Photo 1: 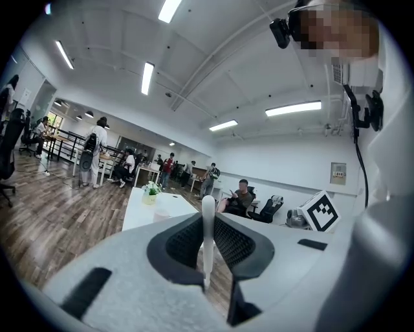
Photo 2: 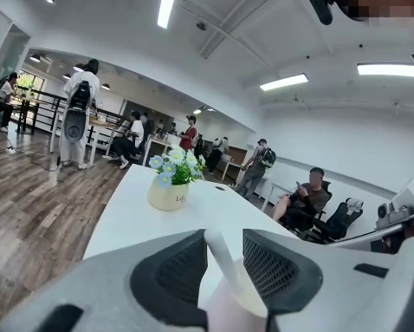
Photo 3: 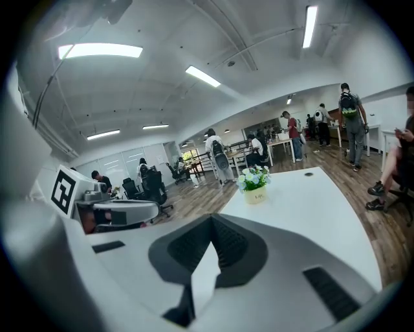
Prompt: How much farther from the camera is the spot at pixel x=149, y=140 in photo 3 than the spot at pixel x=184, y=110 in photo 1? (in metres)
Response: 0.80m

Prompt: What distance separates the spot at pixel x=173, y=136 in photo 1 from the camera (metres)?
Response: 4.02m

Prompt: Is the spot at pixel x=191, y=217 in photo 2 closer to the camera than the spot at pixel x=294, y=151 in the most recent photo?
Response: yep

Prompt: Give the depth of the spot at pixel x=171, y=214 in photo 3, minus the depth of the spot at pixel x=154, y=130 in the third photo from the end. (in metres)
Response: -1.51m

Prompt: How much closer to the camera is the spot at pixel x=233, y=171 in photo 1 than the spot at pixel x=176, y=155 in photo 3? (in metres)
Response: 1.39m

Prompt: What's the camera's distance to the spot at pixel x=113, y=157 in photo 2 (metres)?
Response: 2.66m

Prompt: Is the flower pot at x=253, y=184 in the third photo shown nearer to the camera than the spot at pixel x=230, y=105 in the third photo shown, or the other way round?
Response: the flower pot at x=253, y=184 in the third photo shown

